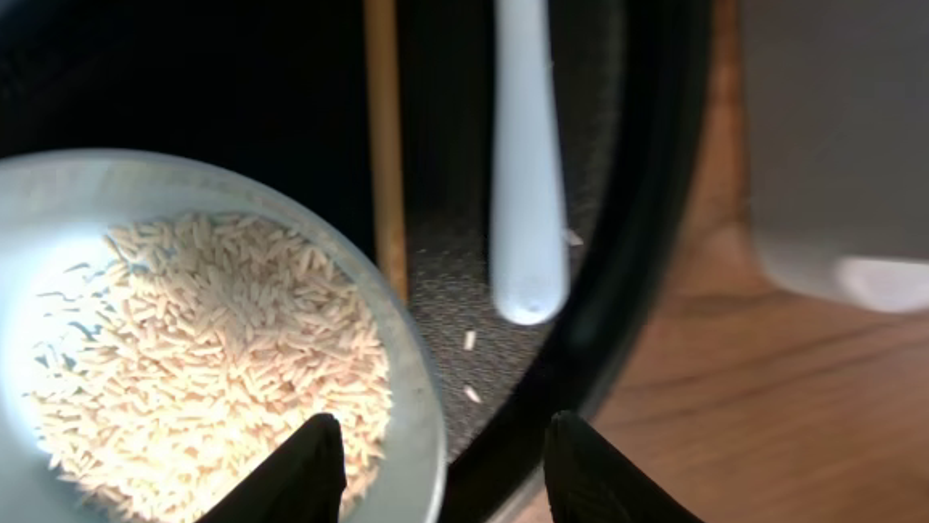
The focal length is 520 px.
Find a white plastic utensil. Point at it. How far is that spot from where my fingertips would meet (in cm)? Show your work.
Where the fingertips would meet: at (441, 440), depth ≈ 9.5 cm
White plastic utensil: at (526, 248), depth ≈ 14.3 cm
Forward = object depth − fingertip depth = 14.3 − 9.5 = 4.8 cm
Right of the fingertips ≈ 2.3 cm
Down from the fingertips ≈ -3.6 cm
Total distance = √(forward² + right² + down²) = √(4.8² + 2.3² + (-3.6)²) = 6.4 cm
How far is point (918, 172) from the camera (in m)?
0.111
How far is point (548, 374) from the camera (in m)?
0.157
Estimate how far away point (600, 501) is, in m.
0.071
